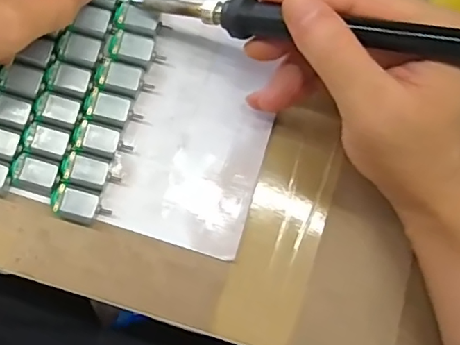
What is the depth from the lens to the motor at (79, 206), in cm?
29.9
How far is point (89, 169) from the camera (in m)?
0.29
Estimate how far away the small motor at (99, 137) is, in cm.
30.6
